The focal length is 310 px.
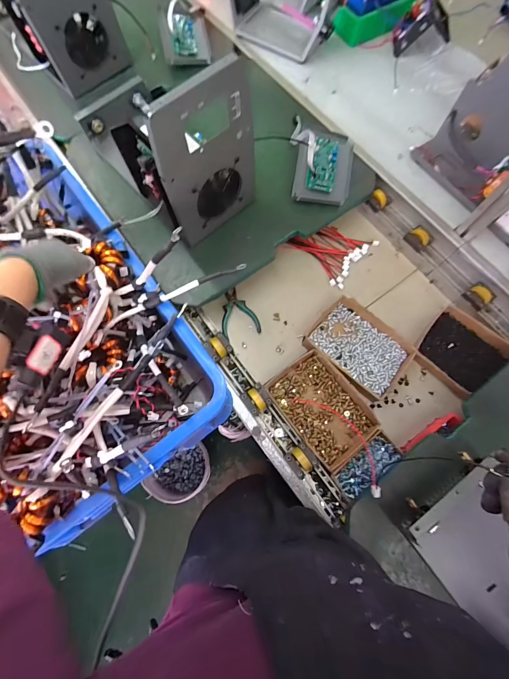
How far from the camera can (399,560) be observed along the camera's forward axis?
1.778 feet

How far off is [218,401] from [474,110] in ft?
2.802

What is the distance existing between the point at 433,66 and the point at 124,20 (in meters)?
0.950

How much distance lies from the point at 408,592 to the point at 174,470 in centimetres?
114.8

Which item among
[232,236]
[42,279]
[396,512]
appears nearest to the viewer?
[42,279]

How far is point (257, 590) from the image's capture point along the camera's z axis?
0.243 m

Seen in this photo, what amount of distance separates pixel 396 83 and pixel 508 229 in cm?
53.6

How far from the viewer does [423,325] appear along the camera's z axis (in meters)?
0.724

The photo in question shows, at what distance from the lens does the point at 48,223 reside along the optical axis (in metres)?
0.598

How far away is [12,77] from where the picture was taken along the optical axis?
90.1 cm

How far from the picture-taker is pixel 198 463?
1.236 metres

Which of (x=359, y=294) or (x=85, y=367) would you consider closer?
(x=85, y=367)

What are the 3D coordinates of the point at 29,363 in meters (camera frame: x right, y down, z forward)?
(-0.221, 0.023, 0.307)

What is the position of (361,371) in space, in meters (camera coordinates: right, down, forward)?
(0.240, 0.073, 0.703)

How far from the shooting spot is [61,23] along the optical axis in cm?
75.2

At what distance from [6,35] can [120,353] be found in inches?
46.81

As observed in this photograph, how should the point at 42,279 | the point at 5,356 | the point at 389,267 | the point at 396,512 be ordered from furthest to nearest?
the point at 389,267 > the point at 396,512 > the point at 42,279 > the point at 5,356

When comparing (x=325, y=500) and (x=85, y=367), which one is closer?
(x=85, y=367)

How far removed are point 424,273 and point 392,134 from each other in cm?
37.9

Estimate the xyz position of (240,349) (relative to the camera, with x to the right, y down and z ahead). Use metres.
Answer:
(-0.032, 0.025, 0.732)

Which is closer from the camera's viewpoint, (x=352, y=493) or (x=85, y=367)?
(x=85, y=367)

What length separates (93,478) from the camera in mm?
441

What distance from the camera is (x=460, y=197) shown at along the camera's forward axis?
76.7cm
